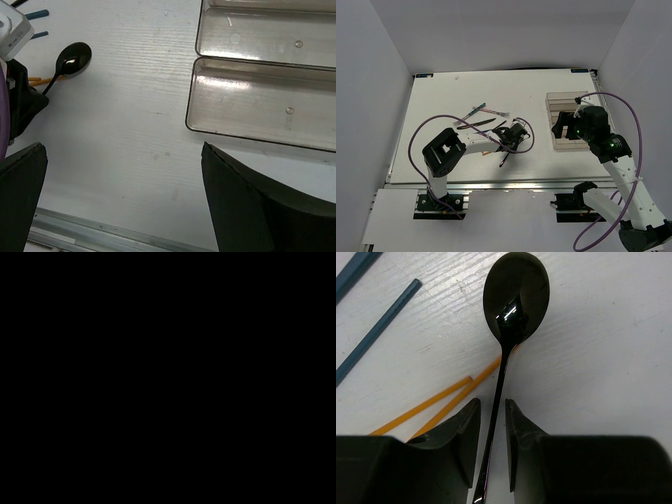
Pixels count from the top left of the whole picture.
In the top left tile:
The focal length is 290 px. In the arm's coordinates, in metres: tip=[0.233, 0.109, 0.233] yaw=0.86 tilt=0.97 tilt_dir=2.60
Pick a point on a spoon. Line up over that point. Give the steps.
Spoon: at (74, 57)
Where the gripper would land: (173, 141)
Gap right in the picture ≈ -0.132 m
Gap up in the picture ≈ 0.113 m
Picture right, in the arm's axes = (cos(yaw), sin(yaw)) = (cos(0.86), sin(0.86)) = (0.652, 0.758)
Picture up, in the arm's axes = (-sin(yaw), cos(yaw)) = (-0.758, 0.652)
Move = gap right × picture right + gap up × picture up = -0.132 × (0.652, 0.758) + 0.113 × (-0.758, 0.652) = (-0.172, -0.026) m
New position = tip + move = (0.233, 0.109) + (-0.172, -0.026) = (0.061, 0.083) m
Distance to move = √((-0.172)² + (-0.026)²) = 0.174 m
Lined up already (within 0.02 m)? 0.174 ≥ 0.02, so no
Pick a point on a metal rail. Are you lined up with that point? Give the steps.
Metal rail: at (143, 249)
Where the gripper would land: (173, 141)
Gap right in the picture ≈ -0.040 m
Gap up in the picture ≈ -0.139 m
Picture right, in the arm's axes = (cos(yaw), sin(yaw)) = (cos(0.86), sin(0.86)) = (0.652, 0.758)
Picture up, in the arm's axes = (-sin(yaw), cos(yaw)) = (-0.758, 0.652)
Move = gap right × picture right + gap up × picture up = -0.040 × (0.652, 0.758) + (-0.139) × (-0.758, 0.652) = (0.079, -0.121) m
New position = tip + move = (0.233, 0.109) + (0.079, -0.121) = (0.312, -0.012) m
Distance to move = √(0.079² + (-0.121)²) = 0.145 m
Lined up (within 0.02 m)? 0.145 ≥ 0.02, so no
